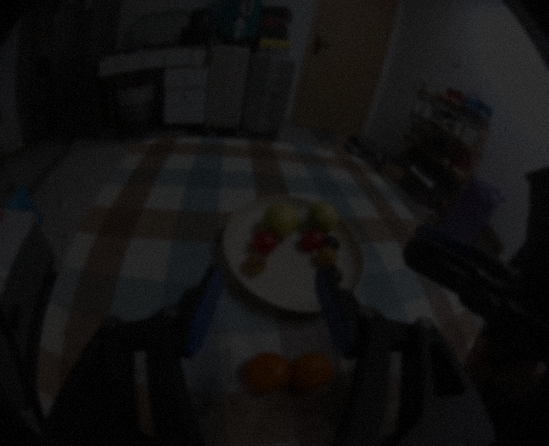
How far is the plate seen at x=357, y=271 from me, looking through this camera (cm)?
26.8 centimetres

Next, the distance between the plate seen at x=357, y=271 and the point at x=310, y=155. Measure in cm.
39.0 centimetres

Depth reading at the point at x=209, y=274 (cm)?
10.9 centimetres

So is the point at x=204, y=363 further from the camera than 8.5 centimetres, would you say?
Yes

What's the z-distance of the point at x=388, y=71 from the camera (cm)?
174.1 centimetres

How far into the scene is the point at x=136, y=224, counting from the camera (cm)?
27.8 centimetres

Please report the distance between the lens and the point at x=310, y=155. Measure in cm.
57.0 centimetres

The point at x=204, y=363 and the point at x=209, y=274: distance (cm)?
13.2 centimetres

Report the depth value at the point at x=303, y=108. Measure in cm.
207.3 centimetres

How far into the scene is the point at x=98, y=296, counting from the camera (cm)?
18.0 centimetres

